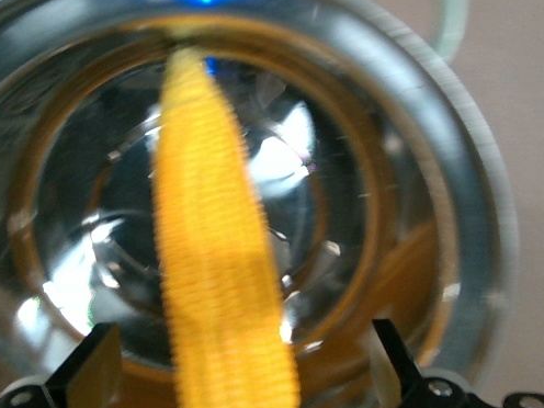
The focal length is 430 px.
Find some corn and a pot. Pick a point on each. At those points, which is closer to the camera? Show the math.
Corn: at (213, 236), depth ≈ 19.5 cm
Pot: at (449, 158), depth ≈ 16.0 cm
Comparison: 16.0 < 19.5
Answer: pot
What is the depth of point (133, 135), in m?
0.23
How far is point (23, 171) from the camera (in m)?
0.21
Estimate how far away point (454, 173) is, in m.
0.16
